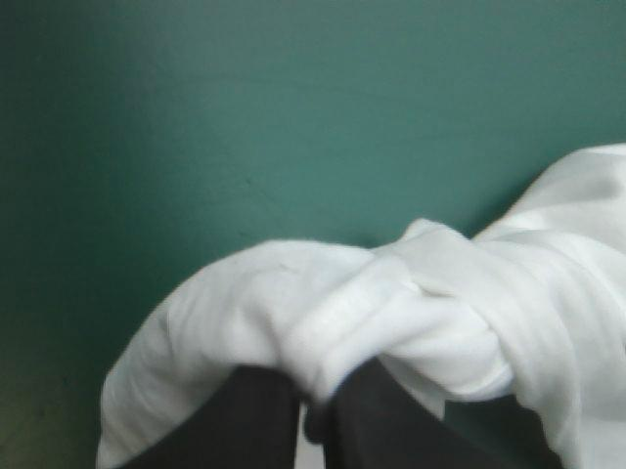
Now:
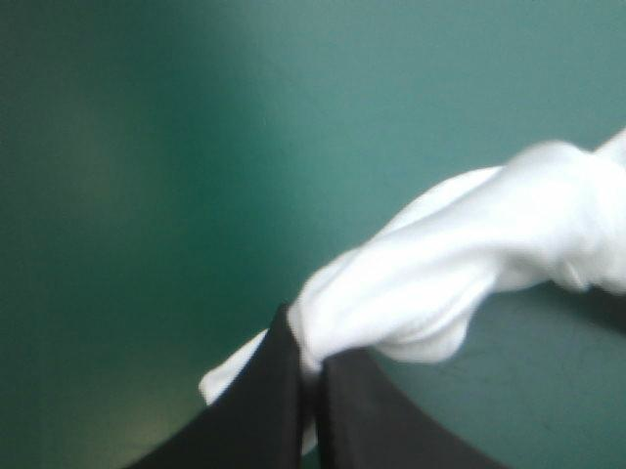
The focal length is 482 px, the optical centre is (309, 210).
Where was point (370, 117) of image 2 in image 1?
[221, 70]
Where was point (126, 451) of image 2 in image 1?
out of view
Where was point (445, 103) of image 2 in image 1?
[337, 59]
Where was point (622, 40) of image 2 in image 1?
out of view
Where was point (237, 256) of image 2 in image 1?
out of view
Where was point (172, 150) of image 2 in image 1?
out of view
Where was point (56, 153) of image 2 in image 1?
out of view
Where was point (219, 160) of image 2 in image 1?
out of view
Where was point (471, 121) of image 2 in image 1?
[373, 92]
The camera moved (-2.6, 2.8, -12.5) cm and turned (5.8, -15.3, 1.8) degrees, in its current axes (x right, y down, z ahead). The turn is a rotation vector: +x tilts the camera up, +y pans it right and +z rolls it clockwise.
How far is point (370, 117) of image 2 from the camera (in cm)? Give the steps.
In image 1: (221, 70)
Lens distortion: small
Without the rotation = (221, 70) rotated by (-5.8, 15.3, -1.8) degrees = (348, 124)
Disparity in x = 348 - 370 = -22 px
Pixels from centre = 348 - 309 = 39 px
Depth = (focal length * move right - pixels from centre * move ahead) / disparity = (482 * (-2.6) - 39 * (-12.5)) / (-22) = (-1253.2 - (-487.5)) / (-22) = -765.7 / (-22) = 34.8 cm
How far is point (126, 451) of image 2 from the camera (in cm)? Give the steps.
In image 1: out of view, so can't triangulate
Depth ≈ 31.4 cm
